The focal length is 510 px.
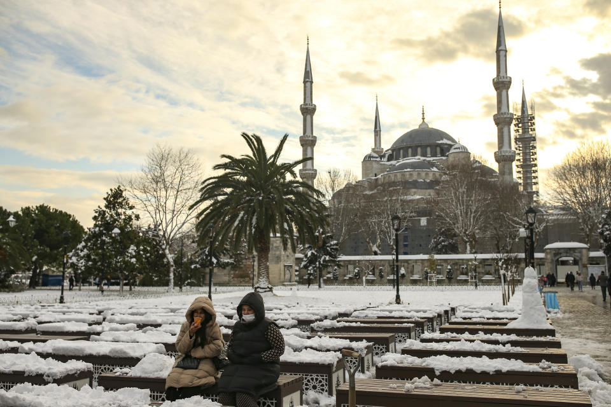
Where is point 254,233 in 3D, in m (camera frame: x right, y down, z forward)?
(-2.45, 1.42, 24.66)

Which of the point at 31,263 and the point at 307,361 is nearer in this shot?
the point at 307,361

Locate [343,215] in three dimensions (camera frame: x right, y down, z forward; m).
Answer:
(4.21, 1.31, 57.25)

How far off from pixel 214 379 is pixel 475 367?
9.01 ft

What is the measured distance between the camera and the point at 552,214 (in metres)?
61.5

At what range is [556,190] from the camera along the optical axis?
142 feet

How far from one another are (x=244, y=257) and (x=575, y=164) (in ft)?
103

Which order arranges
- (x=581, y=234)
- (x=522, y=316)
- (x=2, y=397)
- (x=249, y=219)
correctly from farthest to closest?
1. (x=581, y=234)
2. (x=249, y=219)
3. (x=522, y=316)
4. (x=2, y=397)

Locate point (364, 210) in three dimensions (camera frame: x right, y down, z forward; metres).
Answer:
(6.72, 0.76, 58.78)

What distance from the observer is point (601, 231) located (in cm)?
2944

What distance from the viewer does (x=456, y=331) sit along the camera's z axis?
9211 millimetres

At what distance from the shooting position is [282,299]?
80.1ft

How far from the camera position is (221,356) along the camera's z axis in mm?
5102

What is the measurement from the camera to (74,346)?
679cm

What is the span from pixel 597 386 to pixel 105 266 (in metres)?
33.7

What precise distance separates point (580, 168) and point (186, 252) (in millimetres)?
43973

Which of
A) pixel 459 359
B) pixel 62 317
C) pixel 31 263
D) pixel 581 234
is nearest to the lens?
pixel 459 359

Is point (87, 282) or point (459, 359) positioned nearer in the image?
point (459, 359)

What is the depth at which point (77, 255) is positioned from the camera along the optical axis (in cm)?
3875

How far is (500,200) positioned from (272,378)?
52058mm

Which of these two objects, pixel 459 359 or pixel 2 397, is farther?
pixel 459 359

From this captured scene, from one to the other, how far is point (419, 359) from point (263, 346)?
2.15 meters

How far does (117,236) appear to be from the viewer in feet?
117
